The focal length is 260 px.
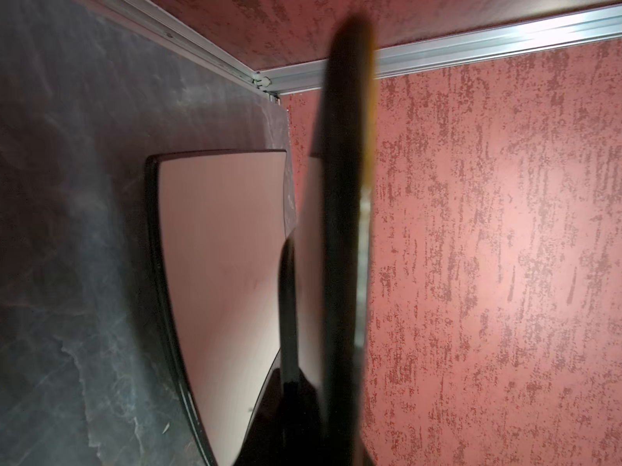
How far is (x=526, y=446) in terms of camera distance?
0.552 metres

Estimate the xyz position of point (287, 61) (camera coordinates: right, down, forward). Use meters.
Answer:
(-0.038, -0.253, 0.412)

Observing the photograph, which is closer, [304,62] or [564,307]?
[304,62]

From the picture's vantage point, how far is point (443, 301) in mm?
514

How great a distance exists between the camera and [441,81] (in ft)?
1.405

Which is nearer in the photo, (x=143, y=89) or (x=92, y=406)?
(x=92, y=406)

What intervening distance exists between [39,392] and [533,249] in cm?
60.6

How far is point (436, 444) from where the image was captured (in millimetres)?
601

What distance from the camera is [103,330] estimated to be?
13.4 centimetres

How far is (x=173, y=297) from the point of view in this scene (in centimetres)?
14.4

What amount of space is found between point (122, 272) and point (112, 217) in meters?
0.029

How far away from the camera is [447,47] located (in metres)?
0.389

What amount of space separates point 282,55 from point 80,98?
0.326 m

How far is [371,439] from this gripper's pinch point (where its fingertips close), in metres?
0.700

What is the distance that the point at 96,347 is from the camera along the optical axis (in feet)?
0.426

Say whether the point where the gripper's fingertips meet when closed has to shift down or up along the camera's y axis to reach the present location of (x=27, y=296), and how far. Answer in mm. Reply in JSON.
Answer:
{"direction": "up", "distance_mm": 26}

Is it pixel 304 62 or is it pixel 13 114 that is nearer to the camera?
pixel 13 114

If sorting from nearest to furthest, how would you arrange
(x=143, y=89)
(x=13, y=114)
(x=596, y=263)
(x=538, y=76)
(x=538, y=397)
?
1. (x=13, y=114)
2. (x=143, y=89)
3. (x=538, y=76)
4. (x=596, y=263)
5. (x=538, y=397)

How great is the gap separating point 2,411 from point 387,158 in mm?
490

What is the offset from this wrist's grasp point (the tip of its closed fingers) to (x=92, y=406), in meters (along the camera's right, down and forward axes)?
(-0.105, 0.030, 0.033)

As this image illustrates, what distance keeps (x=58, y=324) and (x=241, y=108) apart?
0.248 metres

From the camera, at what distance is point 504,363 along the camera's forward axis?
517 mm

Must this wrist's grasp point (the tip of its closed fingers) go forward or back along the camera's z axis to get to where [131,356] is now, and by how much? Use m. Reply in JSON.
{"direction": "forward", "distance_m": 0.055}

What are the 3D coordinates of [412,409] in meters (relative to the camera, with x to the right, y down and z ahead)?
(0.224, 0.366, 0.590)

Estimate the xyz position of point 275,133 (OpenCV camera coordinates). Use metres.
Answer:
(-0.055, -0.143, 0.401)

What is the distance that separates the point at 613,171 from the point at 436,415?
20.60 inches

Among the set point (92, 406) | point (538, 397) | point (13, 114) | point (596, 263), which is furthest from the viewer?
point (538, 397)
